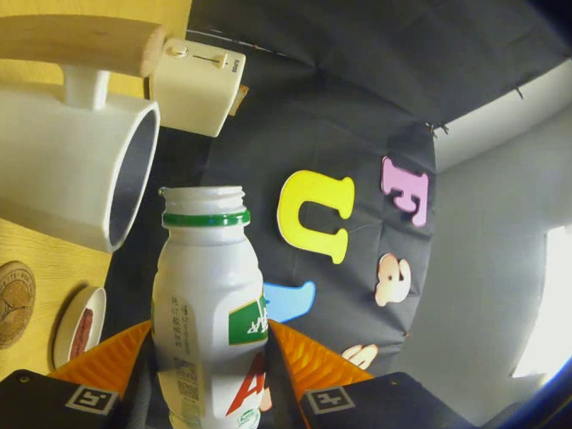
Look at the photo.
The nearer to the camera, of the surface at (199, 81) and the small white bottle seen at (209, 313), is the small white bottle seen at (209, 313).
Between the round cork coaster seen at (5, 304) and the wooden handle seen at (69, 42), the more distant from the lens is the round cork coaster.
As far as I can tell, the white cup seen at (48, 160) is 69 mm from the camera.
